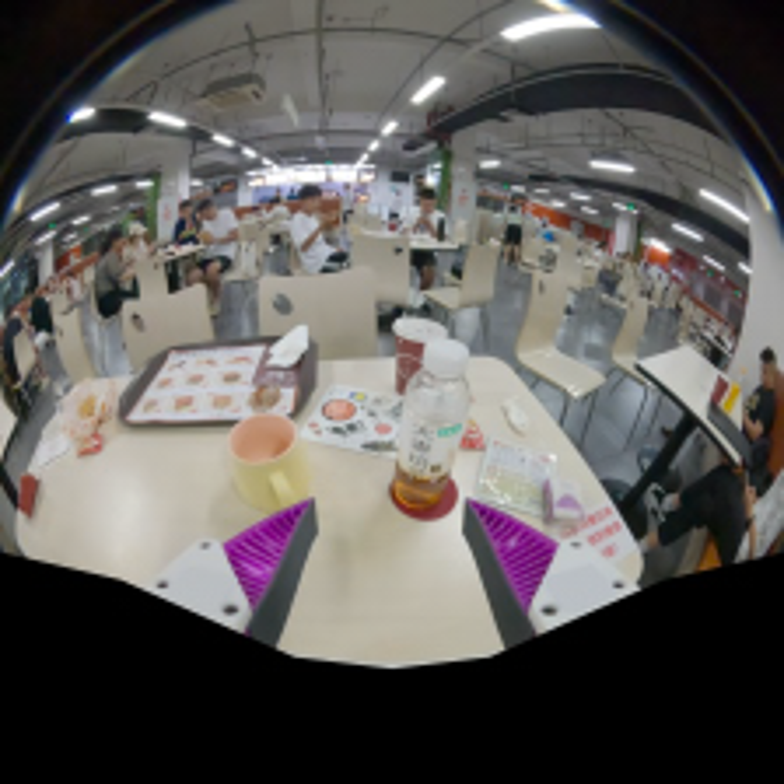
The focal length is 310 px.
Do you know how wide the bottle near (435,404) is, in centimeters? approx. 5.7 cm
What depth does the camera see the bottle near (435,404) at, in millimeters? approx. 269 mm
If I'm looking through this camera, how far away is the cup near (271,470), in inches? approx. 11.7 in
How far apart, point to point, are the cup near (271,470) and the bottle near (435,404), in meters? approx. 0.183 m
